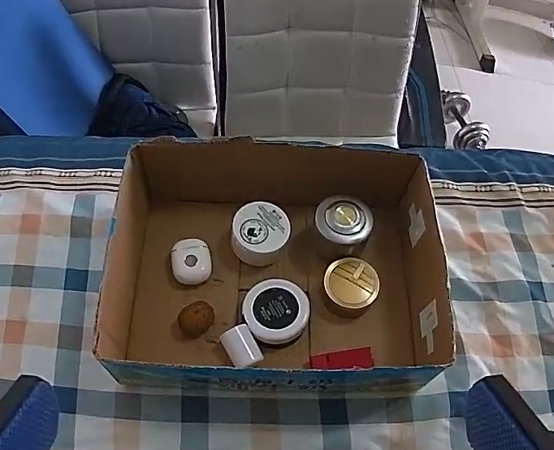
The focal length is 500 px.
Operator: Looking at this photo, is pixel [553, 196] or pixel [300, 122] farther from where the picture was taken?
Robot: pixel [300, 122]
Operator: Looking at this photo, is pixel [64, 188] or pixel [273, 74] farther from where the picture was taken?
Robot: pixel [273, 74]
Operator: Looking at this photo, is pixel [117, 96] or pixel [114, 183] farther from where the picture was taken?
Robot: pixel [117, 96]
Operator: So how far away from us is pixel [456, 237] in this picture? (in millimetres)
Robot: 629
